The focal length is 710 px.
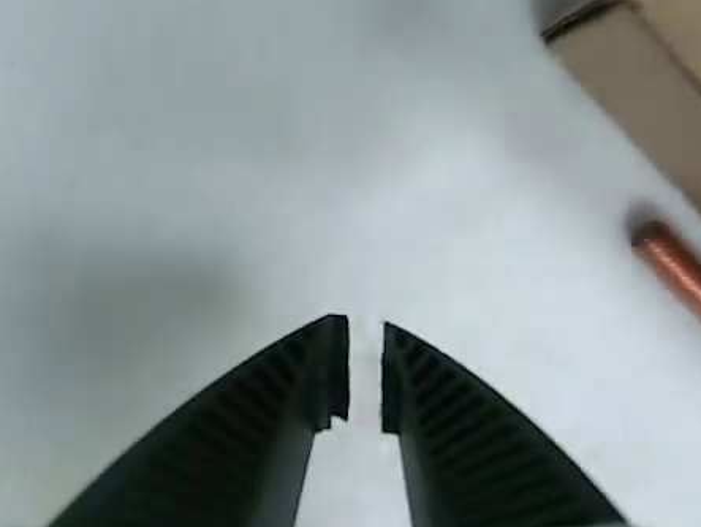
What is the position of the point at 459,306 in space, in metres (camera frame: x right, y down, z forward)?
(0.026, 0.010, 0.166)

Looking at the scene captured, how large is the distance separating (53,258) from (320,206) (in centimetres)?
6.2

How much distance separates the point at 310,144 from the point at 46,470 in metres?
0.101

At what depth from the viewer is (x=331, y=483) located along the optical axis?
0.576 feet

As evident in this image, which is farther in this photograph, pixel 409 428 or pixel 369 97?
pixel 369 97

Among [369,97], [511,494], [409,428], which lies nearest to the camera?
[511,494]

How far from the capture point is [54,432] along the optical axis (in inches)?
6.92

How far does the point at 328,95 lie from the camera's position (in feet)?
0.516

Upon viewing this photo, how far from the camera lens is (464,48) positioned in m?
0.154

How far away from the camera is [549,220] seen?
6.34 inches

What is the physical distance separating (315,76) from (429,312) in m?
0.060

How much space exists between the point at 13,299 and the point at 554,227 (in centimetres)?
12.5

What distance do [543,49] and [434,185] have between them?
3.8 cm

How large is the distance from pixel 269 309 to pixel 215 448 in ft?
0.230

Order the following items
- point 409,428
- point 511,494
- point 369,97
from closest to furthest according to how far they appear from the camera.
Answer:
point 511,494 < point 409,428 < point 369,97

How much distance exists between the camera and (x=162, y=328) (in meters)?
0.170

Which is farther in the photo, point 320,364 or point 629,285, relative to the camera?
point 629,285

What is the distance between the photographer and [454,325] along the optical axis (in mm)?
167

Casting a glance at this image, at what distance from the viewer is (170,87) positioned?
0.158 meters

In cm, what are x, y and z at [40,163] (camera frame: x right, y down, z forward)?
(-6.9, -2.2, 16.3)

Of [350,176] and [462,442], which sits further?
[350,176]

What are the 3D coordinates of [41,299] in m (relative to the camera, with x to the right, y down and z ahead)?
(-0.071, 0.008, 0.169)

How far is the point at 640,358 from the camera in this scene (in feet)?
0.546
